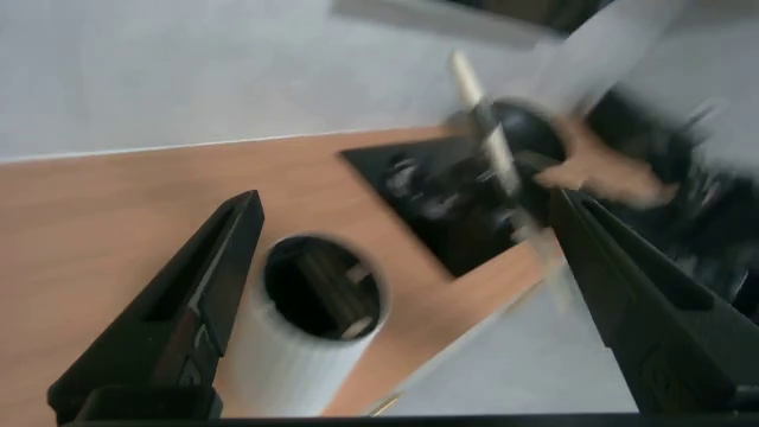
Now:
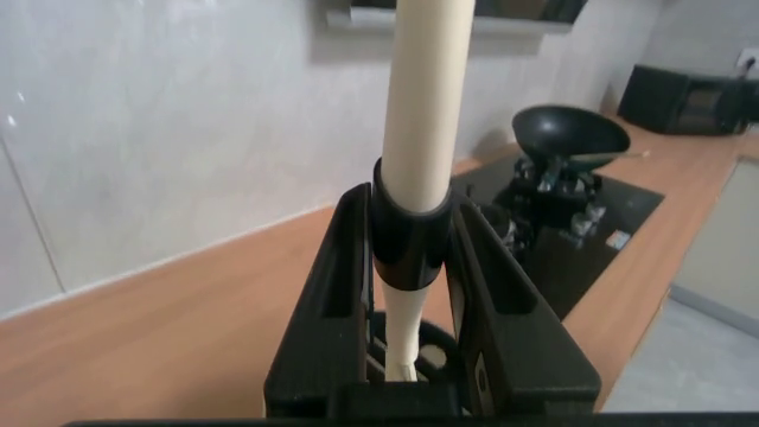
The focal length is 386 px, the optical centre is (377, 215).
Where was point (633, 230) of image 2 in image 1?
[540, 229]
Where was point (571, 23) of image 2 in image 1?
[568, 33]
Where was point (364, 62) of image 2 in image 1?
[377, 22]
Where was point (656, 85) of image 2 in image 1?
[619, 111]
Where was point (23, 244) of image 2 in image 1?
[58, 105]
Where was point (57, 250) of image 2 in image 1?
[83, 116]
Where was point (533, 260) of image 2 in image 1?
[456, 229]
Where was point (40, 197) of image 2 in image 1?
[82, 71]
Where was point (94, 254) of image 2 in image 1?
[111, 126]
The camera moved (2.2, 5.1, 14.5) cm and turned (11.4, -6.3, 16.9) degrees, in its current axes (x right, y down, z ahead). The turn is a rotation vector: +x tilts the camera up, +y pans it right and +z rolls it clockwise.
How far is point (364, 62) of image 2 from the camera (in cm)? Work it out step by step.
In image 1: (377, 22)
Lens distortion: small
Corrected for the turn = (377, 22) rotated by (-11.4, 6.3, -16.9) degrees = (376, 111)
Disparity in y = 111 − 62 = 49 px
Pixels from centre = 111 − 215 = -104 px
Depth = (focal length × move down − pixels from centre × move ahead) / disparity = (386 × 5.1 − (-104) × 14.5) / 49 = (1968.6 − (-1508)) / 49 = 3476.6 / 49 = 71.0 cm
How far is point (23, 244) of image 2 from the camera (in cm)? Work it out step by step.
In image 1: (58, 105)
Lens distortion: small
Corrected for the turn = (58, 105) rotated by (-11.4, 6.3, -16.9) degrees = (121, 271)
Disparity in x = 121 − 23 = 98 px
Pixels from centre = 121 − 377 = -256 px
Depth = (focal length × move right − pixels from centre × move ahead) / disparity = (386 × 2.2 − (-256) × 14.5) / 98 = (849.2 − (-3712)) / 98 = 4561.2 / 98 = 46.5 cm
